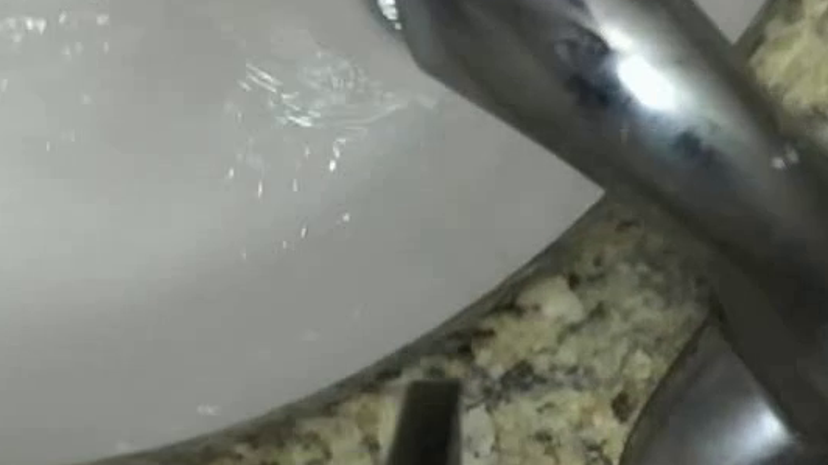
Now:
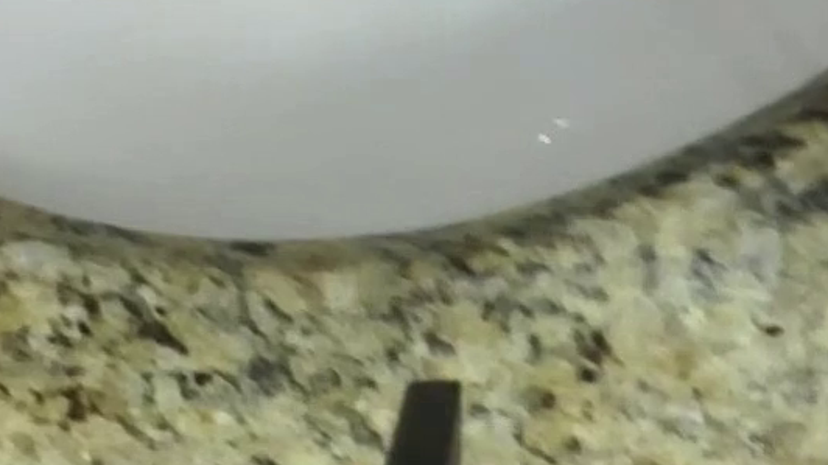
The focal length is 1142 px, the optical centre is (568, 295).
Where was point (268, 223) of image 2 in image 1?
[16, 456]
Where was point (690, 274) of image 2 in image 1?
hidden
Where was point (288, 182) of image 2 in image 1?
[31, 413]
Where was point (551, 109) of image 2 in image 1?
[274, 323]
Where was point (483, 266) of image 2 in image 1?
out of view
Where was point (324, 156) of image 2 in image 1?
[64, 385]
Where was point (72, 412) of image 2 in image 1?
out of view
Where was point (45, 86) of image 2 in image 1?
out of view
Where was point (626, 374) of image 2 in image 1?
out of view
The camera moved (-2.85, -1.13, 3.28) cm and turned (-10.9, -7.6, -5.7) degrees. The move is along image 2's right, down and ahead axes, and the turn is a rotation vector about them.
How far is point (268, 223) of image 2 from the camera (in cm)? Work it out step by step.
Match in image 1: (16, 456)
Lens distortion: small
Without the rotation = (16, 456) rotated by (10.9, 7.6, 5.7) degrees = (193, 190)
Disparity in x = 193 − 268 = -75 px
Pixels from centre = 193 − 568 = -375 px
Depth = (focal length × move right − pixels from centre × move ahead) ÷ disparity = (1142 × (-2.85) − (-375) × 3.28) ÷ (-75) = (-3254.7 − (-1230)) ÷ (-75) = -2024.7 ÷ (-75) = 27.0 cm
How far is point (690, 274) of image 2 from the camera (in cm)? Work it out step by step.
Match in image 1: hidden, so can't triangulate
Estimated depth ≈ 25.6 cm
